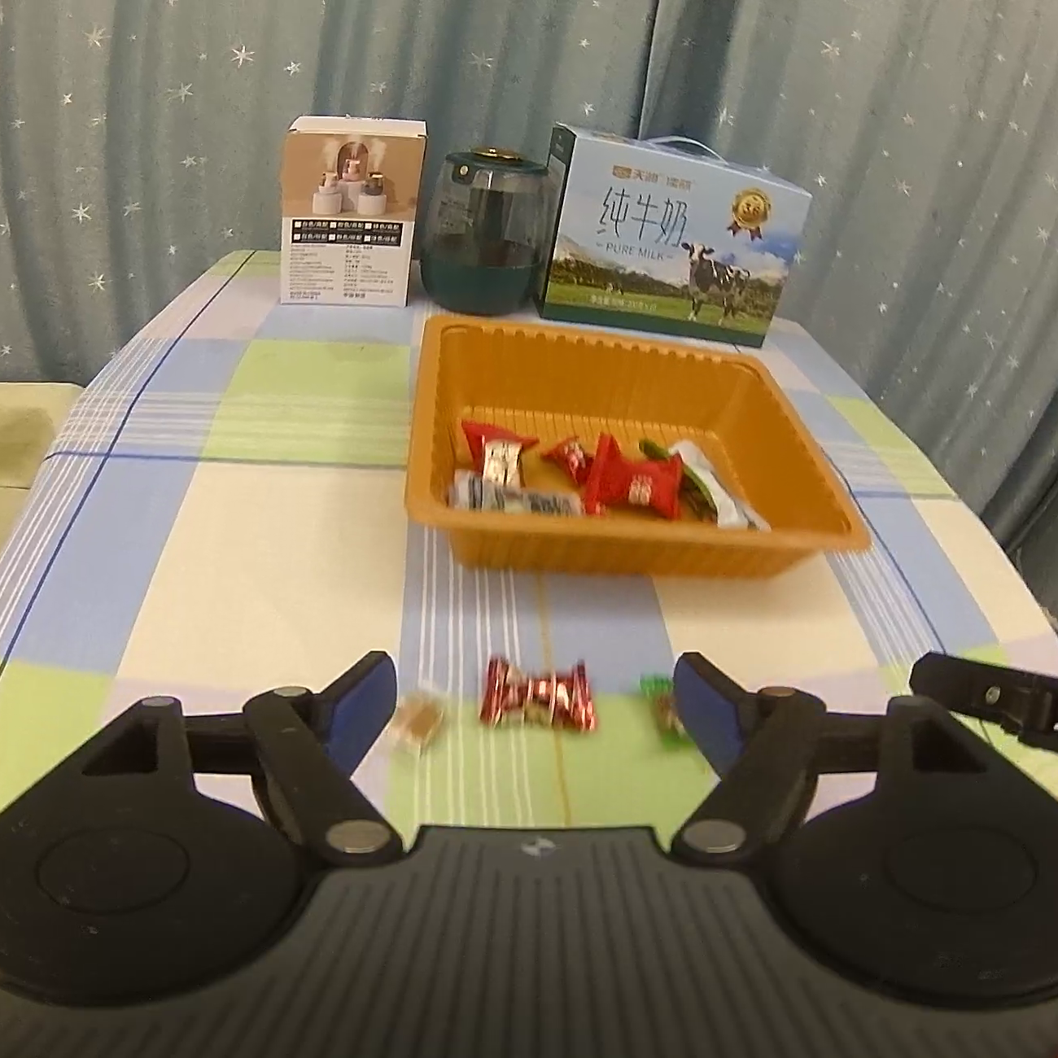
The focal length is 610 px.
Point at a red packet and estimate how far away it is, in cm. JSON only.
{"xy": [618, 483], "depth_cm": 38.9}
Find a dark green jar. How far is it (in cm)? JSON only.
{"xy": [482, 247], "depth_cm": 55.2}
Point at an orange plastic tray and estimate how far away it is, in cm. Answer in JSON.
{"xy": [550, 383], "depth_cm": 45.5}
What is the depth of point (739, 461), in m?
0.461
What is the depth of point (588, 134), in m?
0.524
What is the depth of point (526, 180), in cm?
52.2
